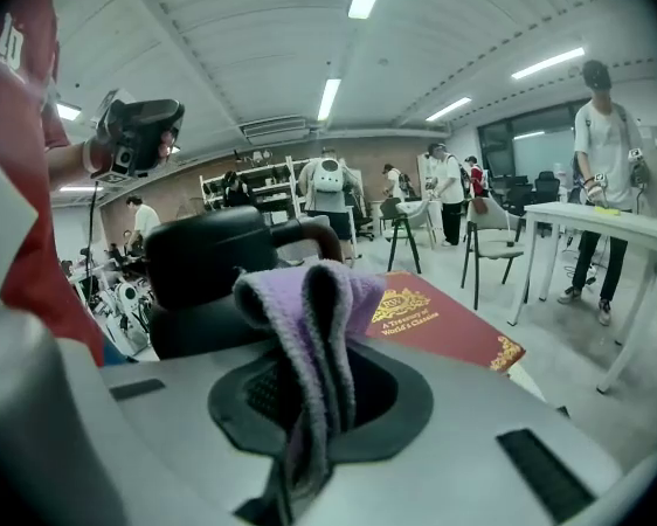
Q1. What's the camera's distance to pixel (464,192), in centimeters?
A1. Close to 212.8 centimeters.

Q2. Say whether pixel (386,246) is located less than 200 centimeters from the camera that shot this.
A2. No.

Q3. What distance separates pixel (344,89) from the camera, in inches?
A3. Around 89.3 inches.

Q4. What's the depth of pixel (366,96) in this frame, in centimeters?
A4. 254.1 centimeters from the camera.

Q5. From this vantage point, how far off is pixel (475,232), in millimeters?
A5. About 1007 millimeters from the camera.

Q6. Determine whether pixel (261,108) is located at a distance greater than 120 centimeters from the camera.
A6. Yes.

